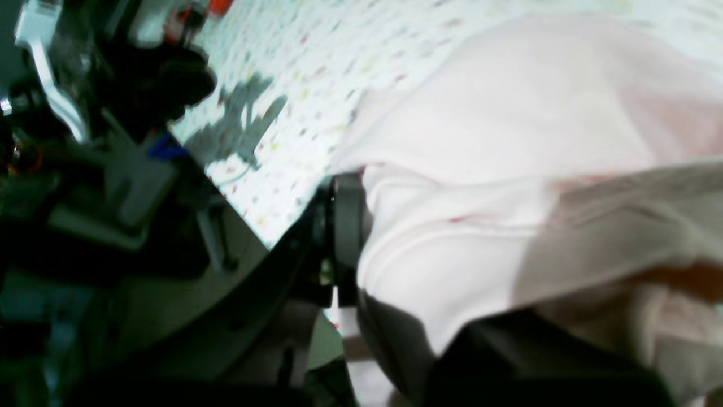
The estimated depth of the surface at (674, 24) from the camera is 0.217 metres.
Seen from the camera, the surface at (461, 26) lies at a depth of 0.325 metres.
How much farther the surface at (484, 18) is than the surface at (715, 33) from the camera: 0.113 metres.
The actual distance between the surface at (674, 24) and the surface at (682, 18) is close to 0.005 metres.
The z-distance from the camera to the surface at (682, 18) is 0.215 metres.
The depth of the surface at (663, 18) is 0.222 metres.
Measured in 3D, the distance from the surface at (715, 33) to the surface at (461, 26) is 0.196 metres.
